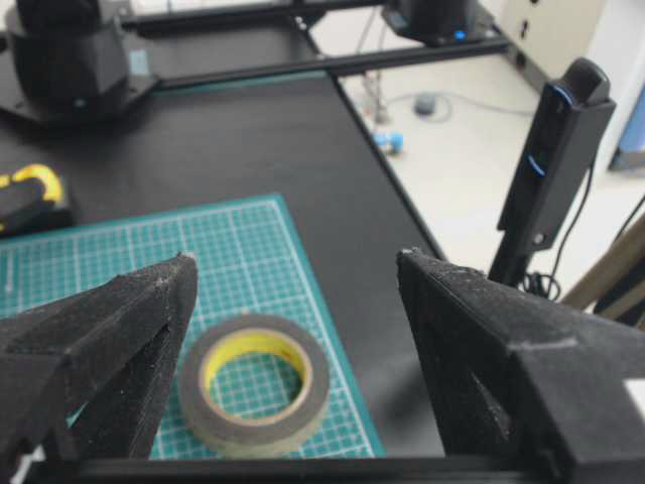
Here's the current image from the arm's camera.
I'd like the distance from the camera to point 189,193. Measure in millimeters.
Answer:
about 672 millimeters
Need depth of point 33,258 from the camera. Measure in millimeters.
Answer:
about 599 millimeters
Pick the farther one: the foam at 242,429 or point 22,221.
Answer:
the foam at 242,429
How far from point 33,258 is the foam at 242,429? Measure in millimeters.
Answer:
about 276 millimeters
I'm trying to figure out if point 622,255 or point 243,418 is closer to the camera. Which?
Answer:
point 243,418
What's the depth to point 343,379? Measure in millimeters.
Answer:
about 525 millimeters
How far is point 22,221 from point 243,418? Measure in millimeters.
Answer:
about 206 millimeters
